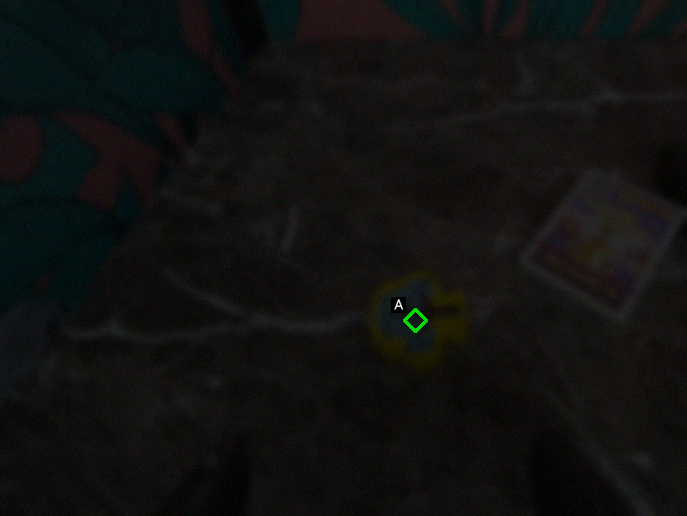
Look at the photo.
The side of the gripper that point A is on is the right.
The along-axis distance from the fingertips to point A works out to 12.9 centimeters.
